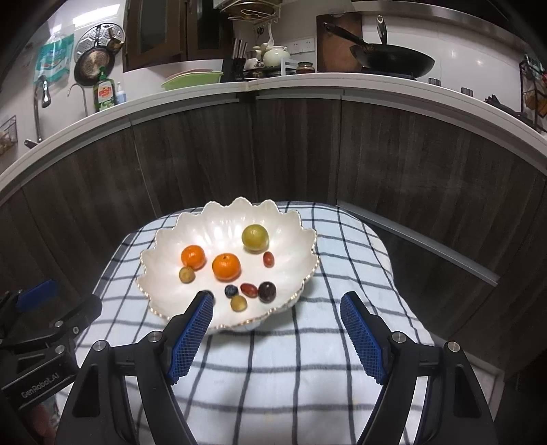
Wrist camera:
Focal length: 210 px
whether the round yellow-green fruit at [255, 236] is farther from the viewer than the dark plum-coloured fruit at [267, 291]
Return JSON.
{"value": true}

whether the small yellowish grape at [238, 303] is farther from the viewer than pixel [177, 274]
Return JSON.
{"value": false}

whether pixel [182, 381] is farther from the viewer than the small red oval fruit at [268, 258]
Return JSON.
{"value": false}

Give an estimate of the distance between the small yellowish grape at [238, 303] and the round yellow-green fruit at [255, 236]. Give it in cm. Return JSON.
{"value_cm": 12.6}

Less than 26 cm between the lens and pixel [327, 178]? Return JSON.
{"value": false}

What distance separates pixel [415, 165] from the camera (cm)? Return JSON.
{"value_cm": 41.1}

